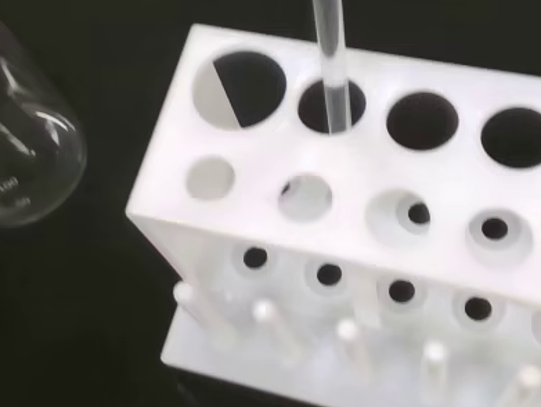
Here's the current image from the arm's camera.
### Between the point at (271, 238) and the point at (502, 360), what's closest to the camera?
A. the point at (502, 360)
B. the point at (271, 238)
B. the point at (271, 238)

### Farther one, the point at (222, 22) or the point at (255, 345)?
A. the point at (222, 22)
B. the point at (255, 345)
A. the point at (222, 22)

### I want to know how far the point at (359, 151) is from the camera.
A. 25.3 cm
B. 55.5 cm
A. 25.3 cm

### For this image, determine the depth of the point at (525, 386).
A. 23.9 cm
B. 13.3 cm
A. 23.9 cm

